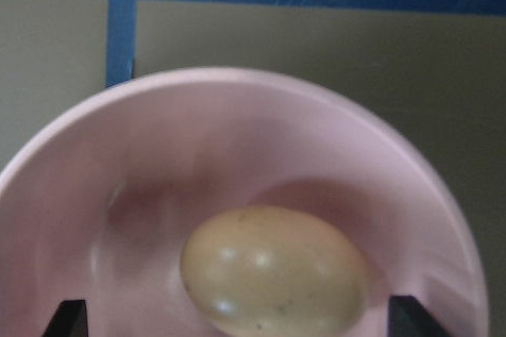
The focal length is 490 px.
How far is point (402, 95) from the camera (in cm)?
17.1
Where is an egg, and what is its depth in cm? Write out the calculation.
Pixel: (273, 274)
Opposite edges: (180, 259), (367, 296)
Size in the image = √((367 − 180)² + (296 − 259)²) = 191 px
Real size ≈ 5.8 cm
Distance from the camera = focal length × real size ÷ size in the image = 490 × 5.8 ÷ 191 = 14.9 cm
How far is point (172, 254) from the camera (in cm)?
17.6
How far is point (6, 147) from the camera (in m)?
0.18
